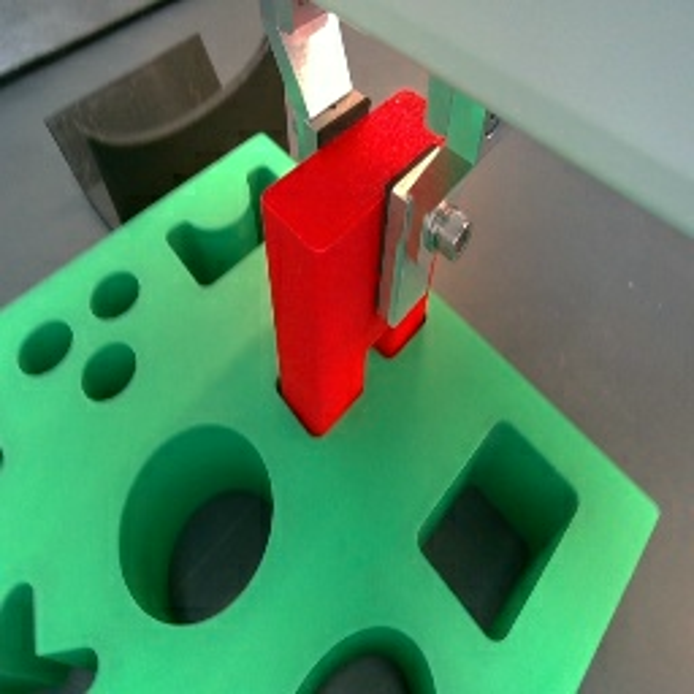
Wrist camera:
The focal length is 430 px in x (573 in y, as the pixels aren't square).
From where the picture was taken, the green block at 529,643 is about 0.128 meters away.
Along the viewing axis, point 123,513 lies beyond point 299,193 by 0.030 meters.
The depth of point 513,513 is 0.186 meters.
